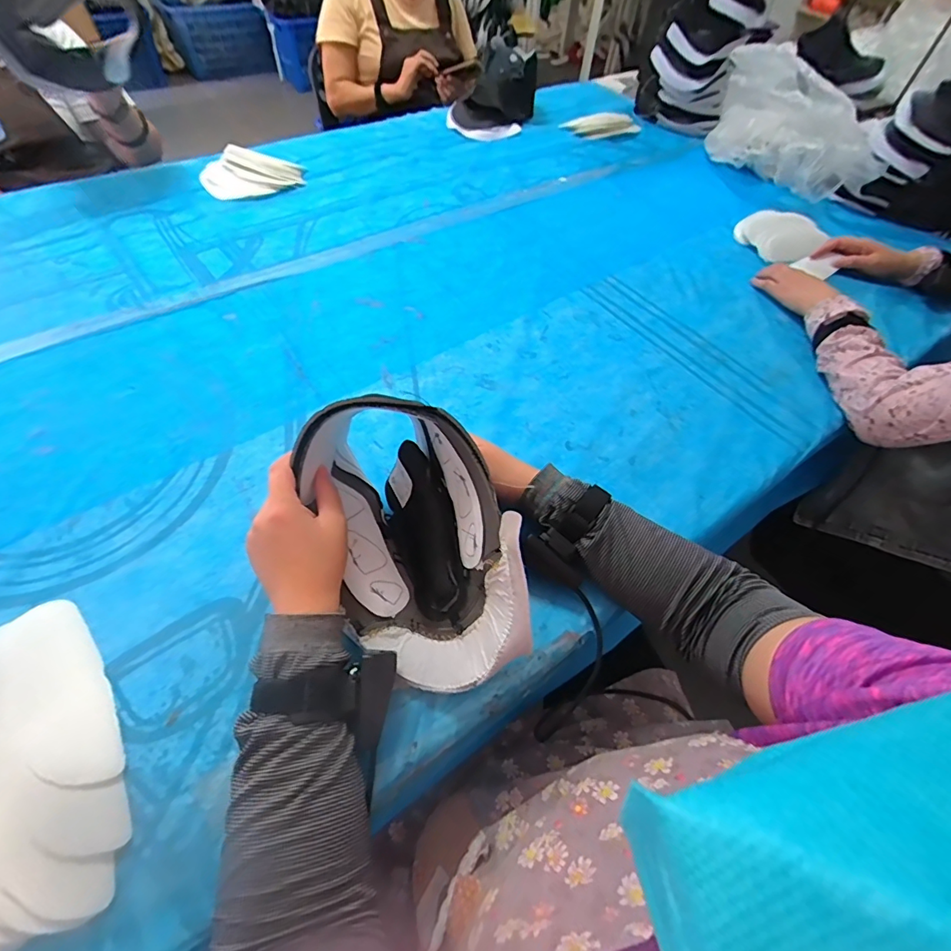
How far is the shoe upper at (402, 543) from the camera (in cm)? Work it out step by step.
Opposite edges: (364, 394), (480, 685)
Real size ≈ 27.2 cm
Apparent size = √((480 - 364)² + (685 - 394)²) = 313 px
Focal length ≈ 470 px
Distance from the camera = focal length · real size / apparent size = 470 · 27.2 / 313 = 40.8 cm
